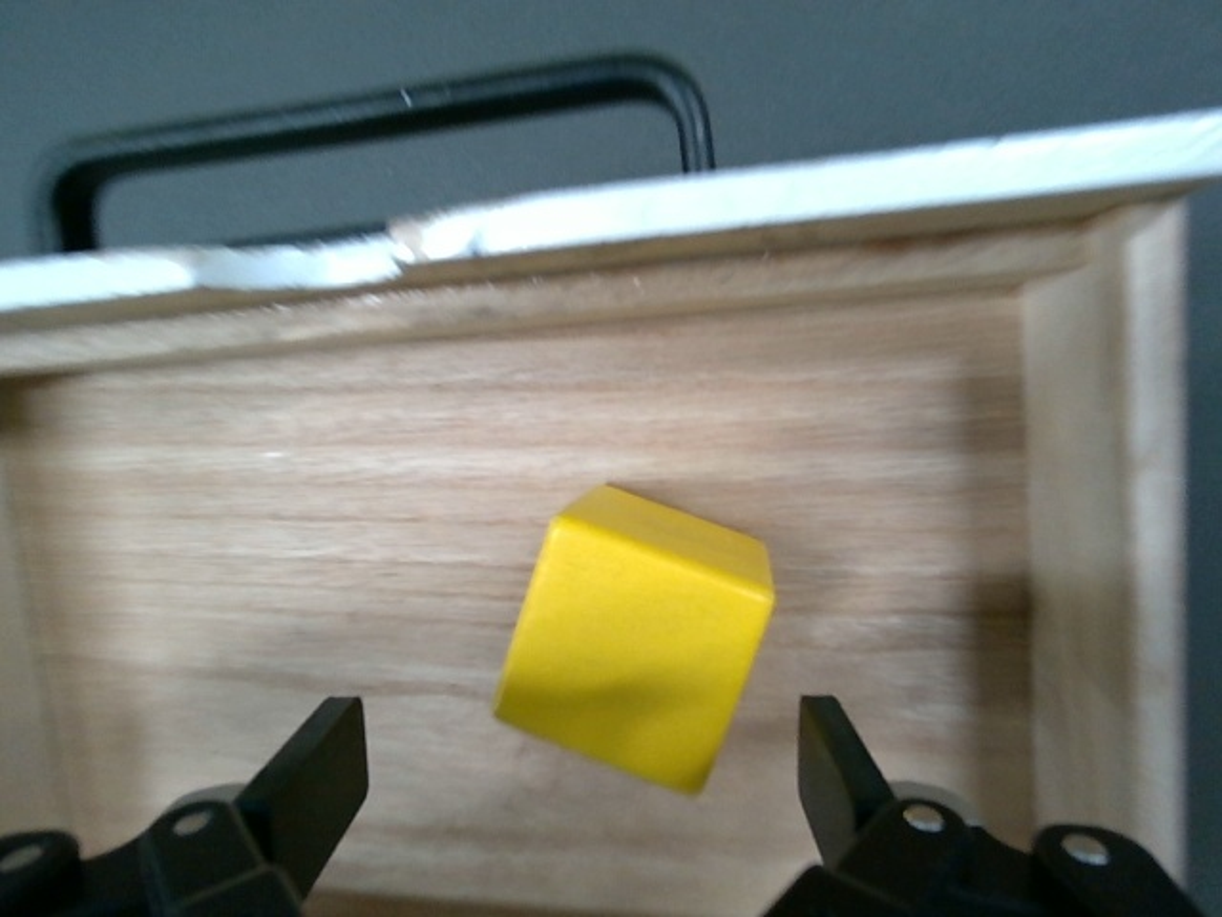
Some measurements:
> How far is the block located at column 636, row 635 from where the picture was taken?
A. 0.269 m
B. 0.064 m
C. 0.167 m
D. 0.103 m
C.
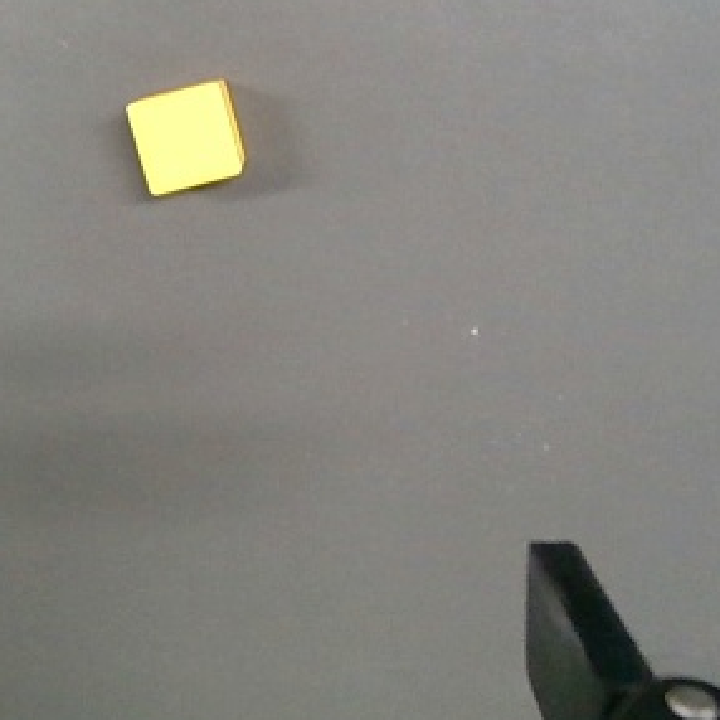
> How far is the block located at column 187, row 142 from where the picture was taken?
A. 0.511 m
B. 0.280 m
A.
